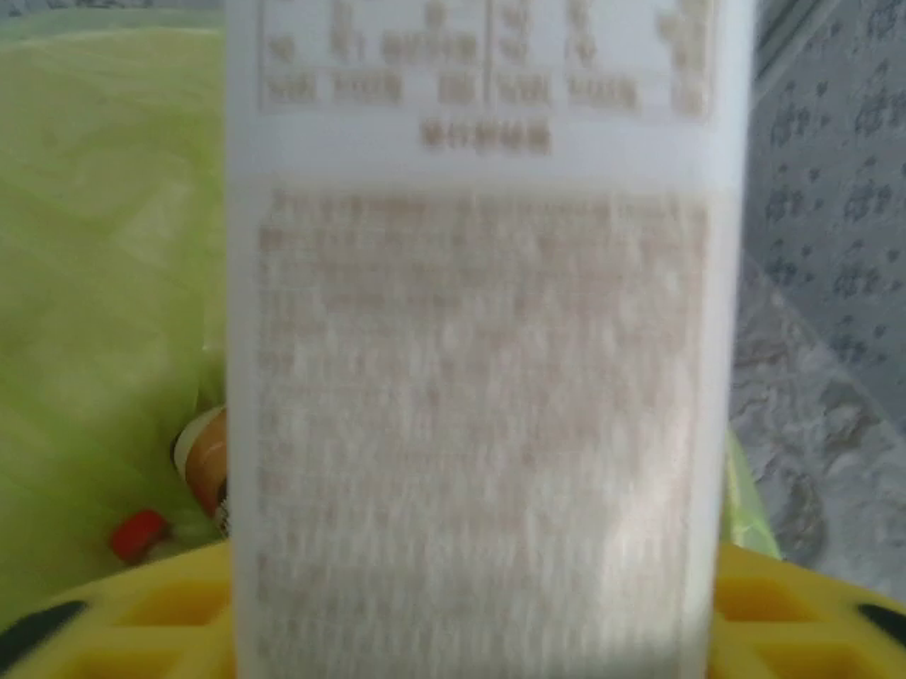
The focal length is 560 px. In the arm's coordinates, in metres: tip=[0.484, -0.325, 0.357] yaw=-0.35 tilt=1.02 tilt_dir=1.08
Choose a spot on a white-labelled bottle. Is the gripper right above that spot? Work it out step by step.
White-labelled bottle: pixel (482, 354)
Where the gripper would land: (467, 549)
Gap right in the image ~ -0.009 m, ignoring height (the point only appears right of the landing spot because of the viewpoint)
Gap up in the image ~ 0.008 m
Image right, in the arm's axes = (cos(yaw), sin(yaw)) = (cos(-0.35), sin(-0.35)) = (0.939, -0.343)
Image up, in the arm's axes = (-sin(yaw), cos(yaw)) = (0.343, 0.939)
Move = gap right * image right + gap up * image up = -0.009 * (0.939, -0.343) + 0.008 * (0.343, 0.939) = (-0.006, 0.011) m
Goal = tip + move = (0.484, -0.325) + (-0.006, 0.011) = (0.478, -0.314) m
Distance to move = sqrt((-0.006)**2 + 0.011**2) = 0.013 m
Lined up (within 0.02 m)? 0.013 < 0.02, so yes
